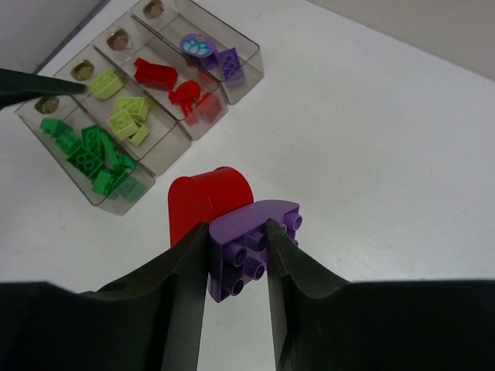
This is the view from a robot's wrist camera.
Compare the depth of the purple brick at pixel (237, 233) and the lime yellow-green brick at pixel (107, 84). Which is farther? the lime yellow-green brick
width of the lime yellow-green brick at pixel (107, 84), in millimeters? roughly 49 mm
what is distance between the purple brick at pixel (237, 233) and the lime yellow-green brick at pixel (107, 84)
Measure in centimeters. roughly 47.6 cm
